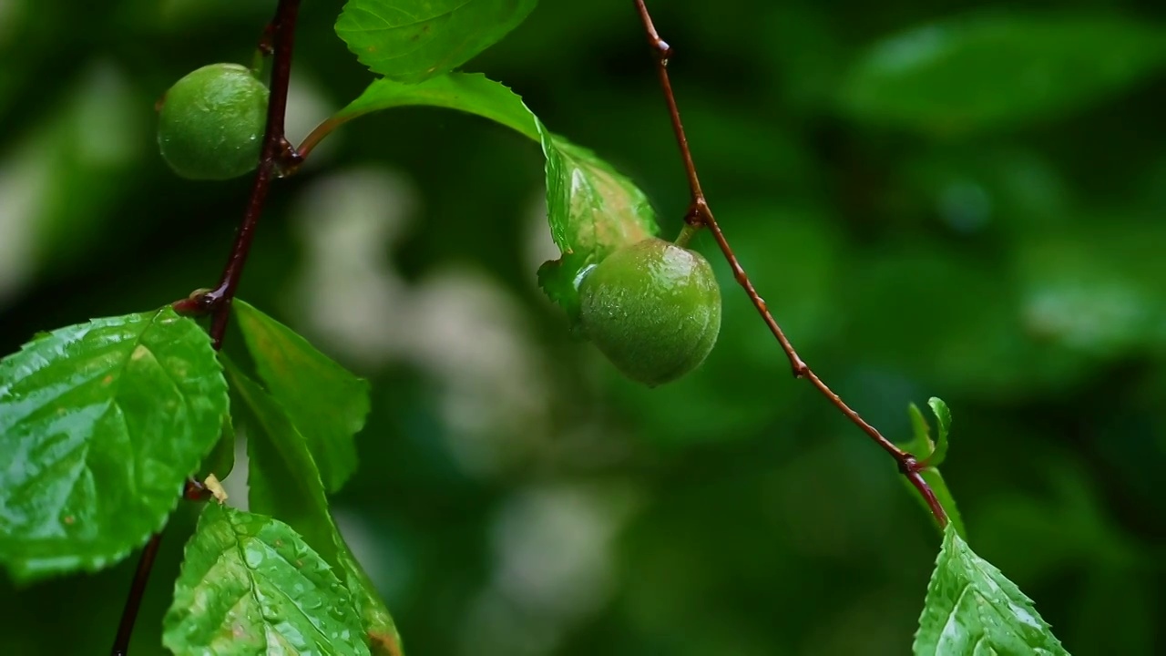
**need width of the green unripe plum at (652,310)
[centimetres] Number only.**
2.3

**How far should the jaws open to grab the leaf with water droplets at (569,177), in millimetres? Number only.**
25

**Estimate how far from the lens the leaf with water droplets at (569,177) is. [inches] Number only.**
11.5

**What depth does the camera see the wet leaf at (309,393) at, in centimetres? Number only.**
30.3

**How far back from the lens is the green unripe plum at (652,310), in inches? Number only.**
11.0

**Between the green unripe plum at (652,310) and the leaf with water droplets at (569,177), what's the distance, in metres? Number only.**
0.029

